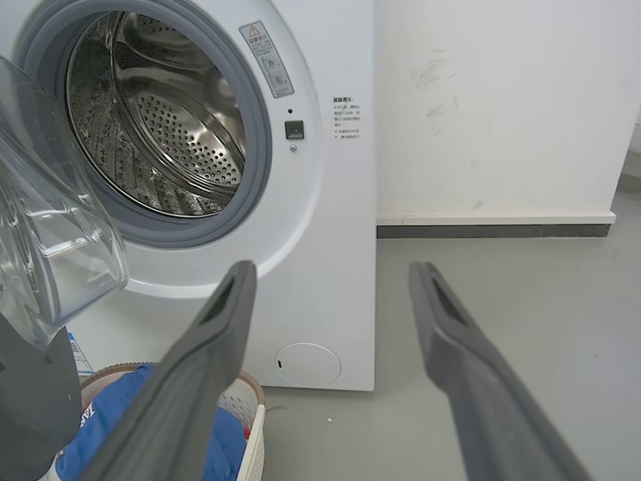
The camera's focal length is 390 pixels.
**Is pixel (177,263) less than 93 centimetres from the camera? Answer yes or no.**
yes

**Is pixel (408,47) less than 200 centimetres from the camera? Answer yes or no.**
yes

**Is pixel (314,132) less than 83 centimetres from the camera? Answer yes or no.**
yes

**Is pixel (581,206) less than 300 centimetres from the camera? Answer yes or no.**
yes

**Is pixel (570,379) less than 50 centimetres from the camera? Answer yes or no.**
no

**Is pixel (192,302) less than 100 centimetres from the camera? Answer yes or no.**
yes

